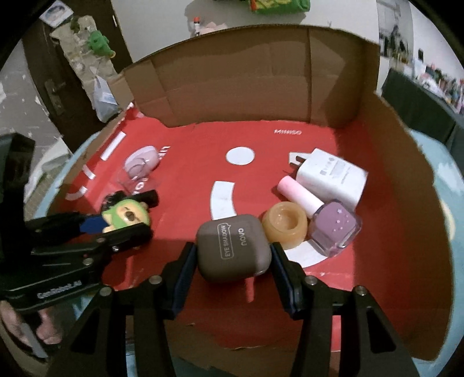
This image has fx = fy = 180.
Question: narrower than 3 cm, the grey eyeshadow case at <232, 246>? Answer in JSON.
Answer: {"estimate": false}

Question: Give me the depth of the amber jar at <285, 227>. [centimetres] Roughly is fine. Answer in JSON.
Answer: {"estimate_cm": 13}

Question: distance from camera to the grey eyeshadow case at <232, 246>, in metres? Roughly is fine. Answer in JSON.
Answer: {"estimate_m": 0.11}

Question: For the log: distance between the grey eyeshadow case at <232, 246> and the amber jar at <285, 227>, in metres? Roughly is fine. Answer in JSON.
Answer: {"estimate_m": 0.04}

